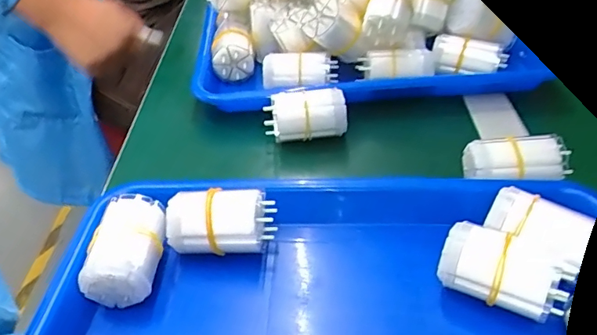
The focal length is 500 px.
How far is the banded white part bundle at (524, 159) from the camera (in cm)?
33.7
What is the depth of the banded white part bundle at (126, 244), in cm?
30.0
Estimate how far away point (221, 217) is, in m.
0.30
